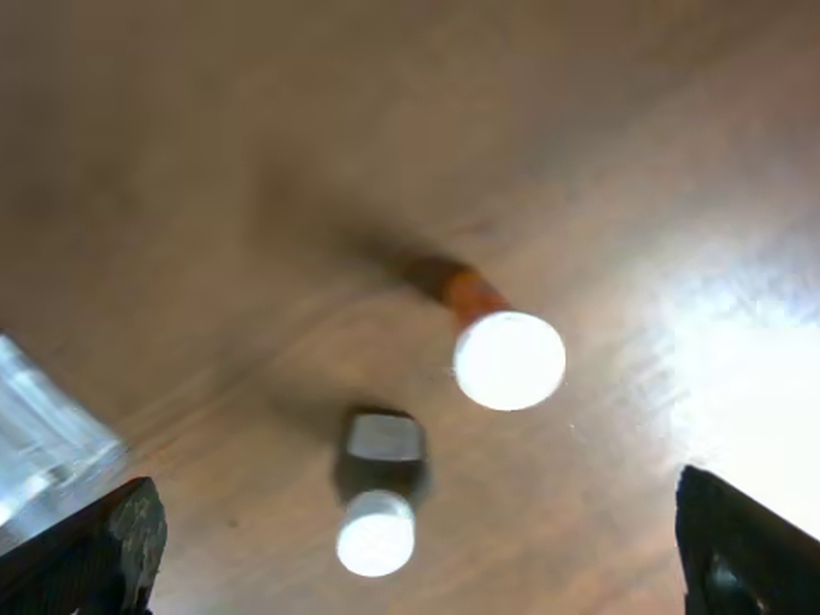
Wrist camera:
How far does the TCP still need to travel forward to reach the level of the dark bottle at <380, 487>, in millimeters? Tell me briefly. Around 126 mm to go.
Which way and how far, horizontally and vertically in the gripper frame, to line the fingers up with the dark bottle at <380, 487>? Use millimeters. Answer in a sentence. To center the dark bottle at <380, 487> on the tool axis, the gripper moves 8 mm left and 112 mm down.
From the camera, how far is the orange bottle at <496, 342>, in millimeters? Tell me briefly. Maybe 185 mm.
